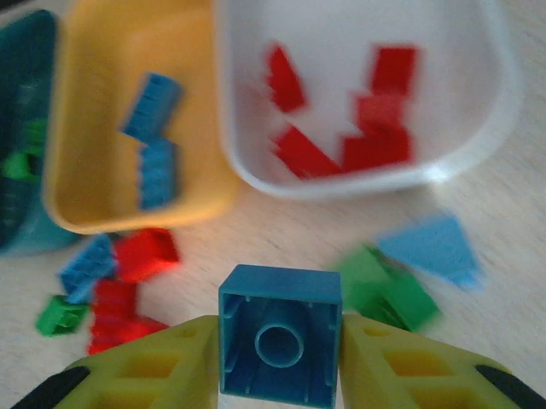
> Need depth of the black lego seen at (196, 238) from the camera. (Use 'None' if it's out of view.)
None
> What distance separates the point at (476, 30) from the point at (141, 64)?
roughly 30.5 centimeters
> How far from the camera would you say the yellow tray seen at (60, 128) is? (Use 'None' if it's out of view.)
roughly 28.3 centimeters
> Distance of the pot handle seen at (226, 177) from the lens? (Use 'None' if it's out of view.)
None
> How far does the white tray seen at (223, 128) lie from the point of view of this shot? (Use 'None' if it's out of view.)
roughly 21.9 centimeters
